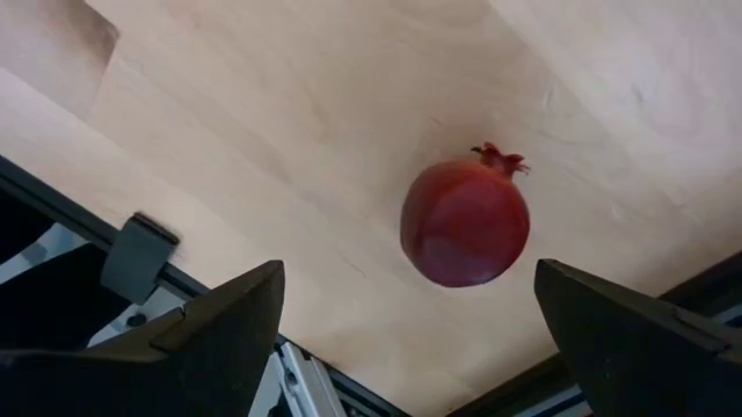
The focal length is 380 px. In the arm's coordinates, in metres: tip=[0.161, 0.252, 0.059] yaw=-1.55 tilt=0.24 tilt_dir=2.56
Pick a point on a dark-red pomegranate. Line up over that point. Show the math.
Dark-red pomegranate: at (464, 222)
Where the gripper would land: (413, 226)
Gap right in the image ≈ 0.016 m
Gap up in the image ≈ 0.005 m
Image right, in the arm's axes = (cos(yaw), sin(yaw)) = (cos(-1.55), sin(-1.55)) = (0.021, -1.000)
Image up, in the arm's axes = (-sin(yaw), cos(yaw)) = (1.000, 0.021)
Move = gap right × image right + gap up × image up = 0.016 × (0.021, -1.000) + 0.005 × (1.000, 0.021) = (0.005, -0.016) m
Goal = tip + move = (0.161, 0.252) + (0.005, -0.016) = (0.166, 0.236) m
Length of the move = √(0.005² + (-0.016)²) = 0.017 m
Lined up before the move (within 0.02 m)? 0.017 < 0.02, so yes
